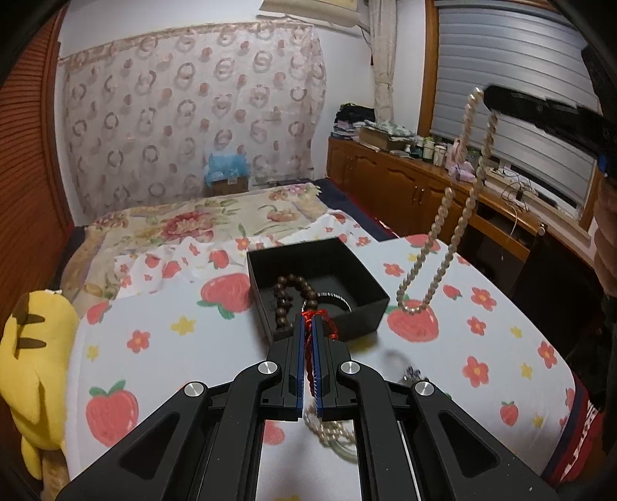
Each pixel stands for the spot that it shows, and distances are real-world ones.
Question: Between the point at (413, 149) and the point at (485, 327), what's the distance? Reply in plain English.
Answer: The point at (413, 149) and the point at (485, 327) are 5.7 feet apart.

Question: Report the depth value at the point at (335, 152). Reply in plain English.
Answer: Along the camera's viewing axis, the point at (335, 152) is 6.8 feet out.

Question: What's the camera depth reading for the point at (181, 85)? Reply in plain English.
Answer: The camera sees the point at (181, 85) at a depth of 4.1 feet.

Question: Straight-line distance, the point at (396, 109) to the point at (181, 85)? Reply in plain English.
Answer: The actual distance between the point at (396, 109) and the point at (181, 85) is close to 6.0 feet.

Question: What is the direct line distance between the point at (215, 383) and the point at (335, 152)? Reply in plain English.
Answer: The distance separating the point at (215, 383) and the point at (335, 152) is roughly 7.3 feet.

Question: i need the depth for the point at (215, 383)
Reply in plain English.
Answer: The scene depth at the point at (215, 383) is 0.7 feet.

Question: In this picture, how far from the camera is the point at (396, 109)? Reply in plain English.
Answer: The point at (396, 109) appears at a camera distance of 5.6 feet.

